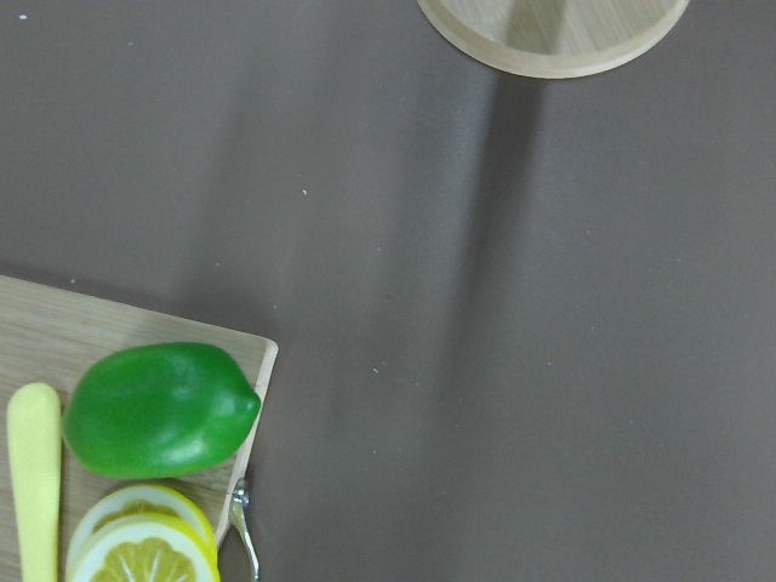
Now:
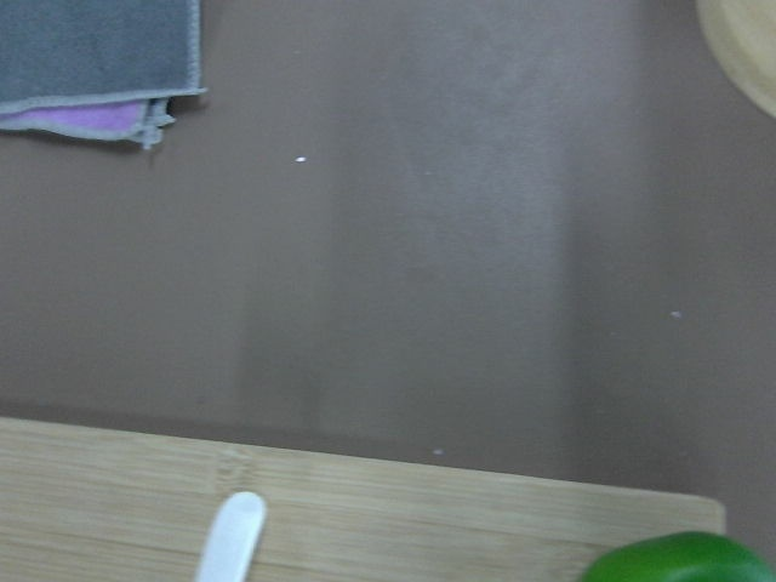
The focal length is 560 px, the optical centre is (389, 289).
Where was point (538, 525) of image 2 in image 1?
[115, 340]
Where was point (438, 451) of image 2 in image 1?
[73, 281]
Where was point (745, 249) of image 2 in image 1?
[374, 144]
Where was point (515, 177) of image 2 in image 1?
[198, 56]
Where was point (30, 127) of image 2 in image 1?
out of view
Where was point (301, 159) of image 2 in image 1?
[16, 16]
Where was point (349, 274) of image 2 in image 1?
[33, 122]
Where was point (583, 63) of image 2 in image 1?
out of view
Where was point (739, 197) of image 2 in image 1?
[382, 99]
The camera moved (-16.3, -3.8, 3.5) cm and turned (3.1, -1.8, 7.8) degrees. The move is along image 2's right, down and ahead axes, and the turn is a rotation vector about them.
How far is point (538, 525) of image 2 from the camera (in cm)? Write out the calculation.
Match in image 1: (115, 340)
Lens distortion: small
Corrected for the turn = (115, 340) rotated by (-3.1, 1.8, -7.8) degrees = (146, 405)
Shift in x = 146 - 538 = -392 px
Pixels from centre = 146 - 389 = -243 px
Depth = (focal length × move right - pixels from centre × move ahead) / shift = (560 × (-16.3) - (-243) × 3.5) / (-392) = (-9128 - (-850.5)) / (-392) = -8277.5 / (-392) = 21.1 cm
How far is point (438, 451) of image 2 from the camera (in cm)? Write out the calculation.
Match in image 1: (73, 281)
Lens distortion: small
Corrected for the turn = (73, 281) rotated by (-3.1, 1.8, -7.8) degrees = (99, 352)
Shift in x = 99 - 438 = -339 px
Pixels from centre = 99 - 389 = -290 px
Depth = (focal length × move right - pixels from centre × move ahead) / shift = (560 × (-16.3) - (-290) × 3.5) / (-339) = (-9128 - (-1015)) / (-339) = -8113 / (-339) = 23.9 cm
